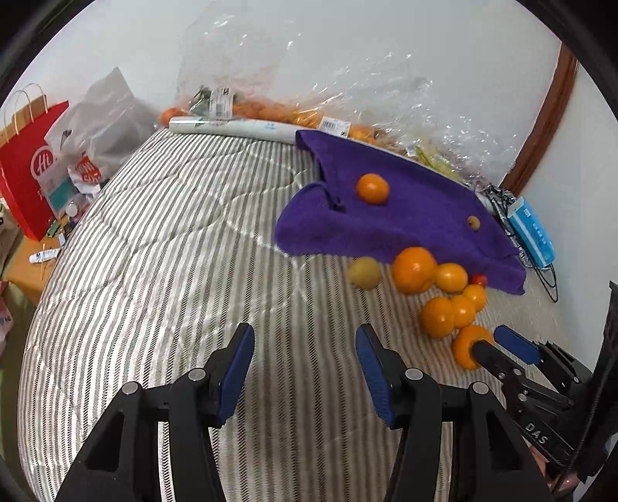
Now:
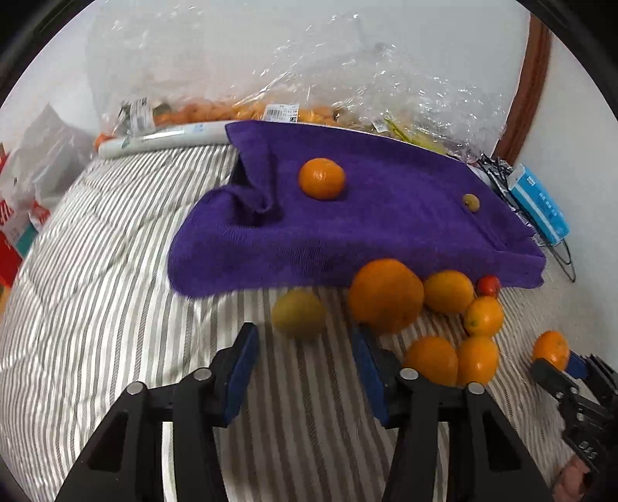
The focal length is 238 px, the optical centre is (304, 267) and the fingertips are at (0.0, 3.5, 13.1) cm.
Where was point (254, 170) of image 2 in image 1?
[328, 174]
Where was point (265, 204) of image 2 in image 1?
[339, 199]
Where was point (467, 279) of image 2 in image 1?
[465, 271]
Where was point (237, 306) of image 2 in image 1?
[322, 263]
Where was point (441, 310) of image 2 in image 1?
[445, 287]
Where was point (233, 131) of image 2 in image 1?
[306, 138]
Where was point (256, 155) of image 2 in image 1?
[327, 162]
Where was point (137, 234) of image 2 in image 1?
[232, 202]
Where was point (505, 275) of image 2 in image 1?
[492, 277]
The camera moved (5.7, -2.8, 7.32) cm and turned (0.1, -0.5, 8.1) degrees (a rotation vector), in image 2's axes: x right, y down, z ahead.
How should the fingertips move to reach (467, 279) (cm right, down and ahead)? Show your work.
Same point in image 1: (465, 271)
Lens distortion: too large to triangulate
Estimated depth ≈ 14.0 cm
Right of the camera ≈ 11.5 cm
Down from the camera ≈ 0.8 cm
Offset = (right, down, depth) - fingertips = (11.5, 0.8, 14.0) - (0.0, 3.5, 13.1) = (11.5, -2.7, 0.9) cm
Between the fingers? no
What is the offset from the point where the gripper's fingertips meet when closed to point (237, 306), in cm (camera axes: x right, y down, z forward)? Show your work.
Same point in image 1: (322, 263)
Lens distortion: small
Corrected for the turn = (322, 263) rotated by (-0.1, 0.5, -8.1) degrees = (323, 261)
Parallax in x = 323 - 237 = 86 px
Pixels from centre = 323 - 304 = 19 px
Depth = (focal length * move right - pixels from centre * move ahead) / parallax = (238 * 5.7 - 19 * 7.32) / 86 = (1356.6 - 139.08) / 86 = 1217.52 / 86 = 14.2 cm
Right of the camera ≈ -4.2 cm
Down from the camera ≈ 2.4 cm
Offset = (right, down, depth) - fingertips = (-4.2, 2.4, 14.2) - (0.0, 3.5, 13.1) = (-4.2, -1.1, 1.1) cm
Between the fingers? maybe
